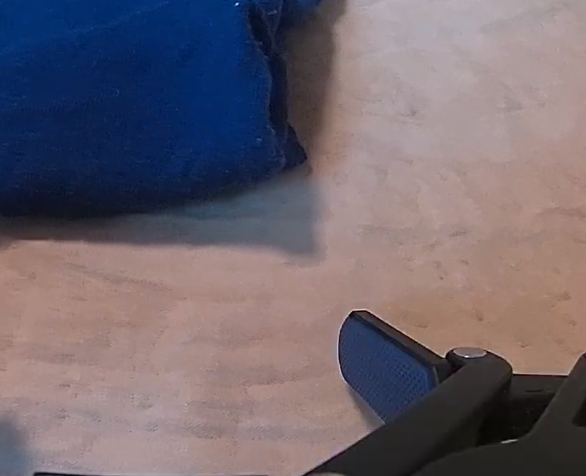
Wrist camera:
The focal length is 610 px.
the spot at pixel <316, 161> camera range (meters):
0.214
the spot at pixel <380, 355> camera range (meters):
0.121
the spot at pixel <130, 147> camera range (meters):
0.185
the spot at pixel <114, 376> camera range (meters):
0.161
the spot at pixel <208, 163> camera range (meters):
0.176
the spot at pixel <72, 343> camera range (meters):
0.167
